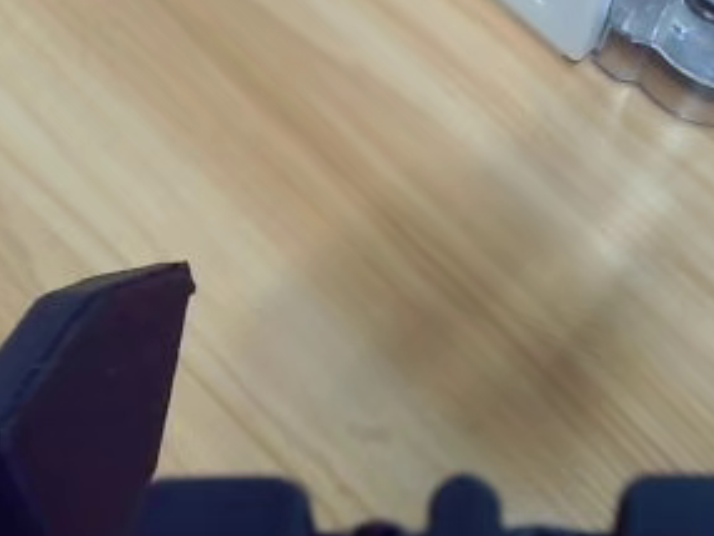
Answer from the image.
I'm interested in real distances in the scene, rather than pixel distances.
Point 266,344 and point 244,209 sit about 5.1cm from each other.
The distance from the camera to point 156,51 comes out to 29.9cm.
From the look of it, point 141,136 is 29.0cm from the camera.
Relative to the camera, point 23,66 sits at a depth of 30.4cm.
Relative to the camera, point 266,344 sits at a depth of 26.2cm.
